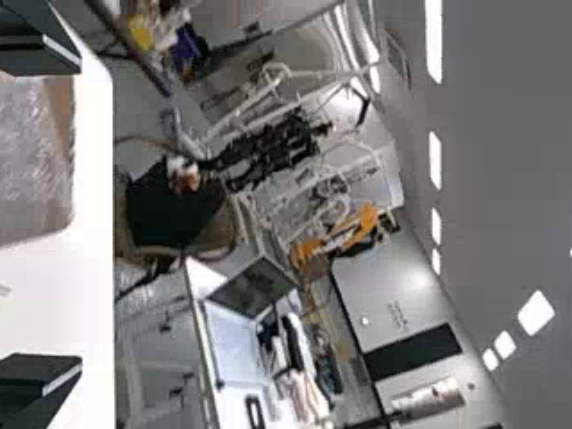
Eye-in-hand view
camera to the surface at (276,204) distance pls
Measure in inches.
approximately 211.4 inches
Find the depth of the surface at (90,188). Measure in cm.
approximately 66.6 centimetres
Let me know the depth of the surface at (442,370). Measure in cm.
approximately 875.0 centimetres
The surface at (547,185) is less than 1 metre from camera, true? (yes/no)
no
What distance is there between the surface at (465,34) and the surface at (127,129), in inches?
approximately 116.9 inches
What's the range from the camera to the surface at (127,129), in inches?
approximately 113.2 inches
